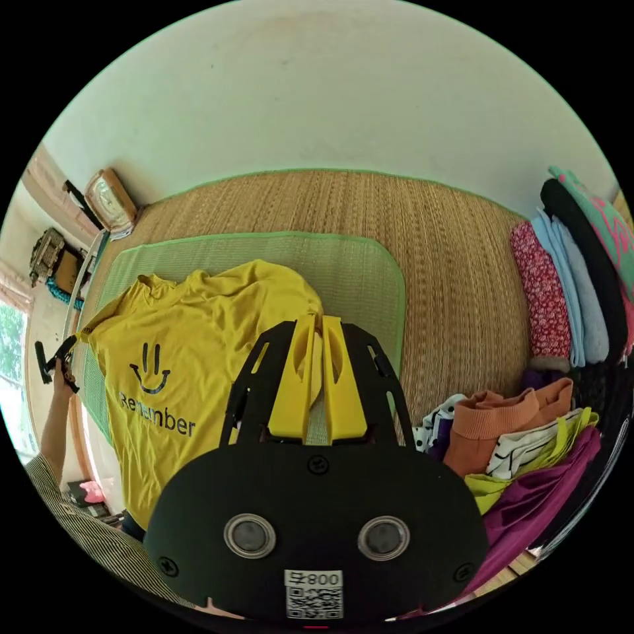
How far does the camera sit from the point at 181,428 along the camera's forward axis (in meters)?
0.225

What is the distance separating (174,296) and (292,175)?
350 mm

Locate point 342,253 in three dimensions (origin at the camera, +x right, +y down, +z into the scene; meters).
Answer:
(0.032, -0.107, 0.271)

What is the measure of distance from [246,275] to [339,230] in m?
0.165

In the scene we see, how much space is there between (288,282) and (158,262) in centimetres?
35.2

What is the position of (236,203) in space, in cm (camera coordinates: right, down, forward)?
(-18.3, -26.0, 32.9)

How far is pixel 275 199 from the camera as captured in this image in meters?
0.317

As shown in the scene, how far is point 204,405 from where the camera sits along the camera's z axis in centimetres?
23.4

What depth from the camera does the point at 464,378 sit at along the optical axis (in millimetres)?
213

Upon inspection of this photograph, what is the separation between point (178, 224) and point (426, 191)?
57.5cm

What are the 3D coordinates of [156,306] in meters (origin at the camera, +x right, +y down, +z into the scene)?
(-0.332, -0.035, 0.289)

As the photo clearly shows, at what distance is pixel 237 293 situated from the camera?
26.7cm

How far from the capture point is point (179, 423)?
0.228 meters

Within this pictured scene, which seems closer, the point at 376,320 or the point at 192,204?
the point at 376,320

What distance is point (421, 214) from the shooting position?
278 mm

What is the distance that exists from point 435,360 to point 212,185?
2.026 feet

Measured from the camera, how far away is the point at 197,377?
0.808 feet

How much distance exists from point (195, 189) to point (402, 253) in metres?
0.561

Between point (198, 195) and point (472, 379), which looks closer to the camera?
point (472, 379)

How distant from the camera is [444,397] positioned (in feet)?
0.693
